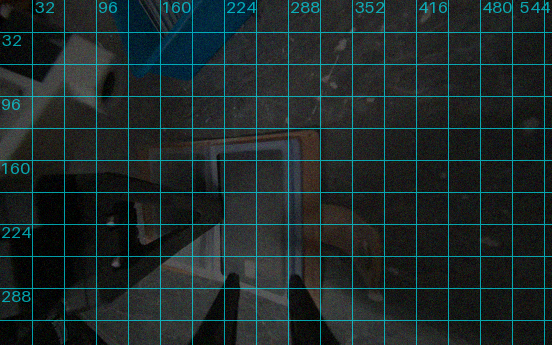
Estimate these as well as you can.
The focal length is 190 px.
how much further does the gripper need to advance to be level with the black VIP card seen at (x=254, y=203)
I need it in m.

0.045 m

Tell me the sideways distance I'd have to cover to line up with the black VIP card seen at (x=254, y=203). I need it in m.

left by 0.006 m

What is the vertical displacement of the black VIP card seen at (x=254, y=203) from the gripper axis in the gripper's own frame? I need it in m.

up by 0.013 m

